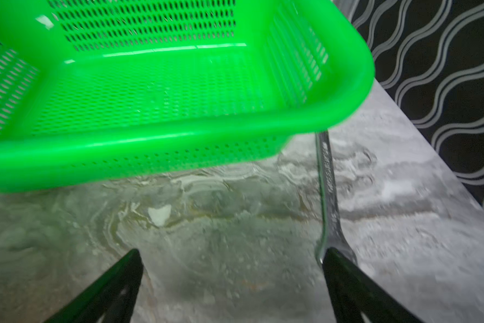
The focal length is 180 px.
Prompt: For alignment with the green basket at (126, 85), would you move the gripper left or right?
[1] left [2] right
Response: 1

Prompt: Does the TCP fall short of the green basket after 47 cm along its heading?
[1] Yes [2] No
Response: 2

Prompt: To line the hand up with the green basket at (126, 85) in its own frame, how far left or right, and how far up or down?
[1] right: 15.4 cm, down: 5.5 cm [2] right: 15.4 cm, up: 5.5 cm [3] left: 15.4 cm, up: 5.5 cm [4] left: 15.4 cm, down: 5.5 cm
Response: 3

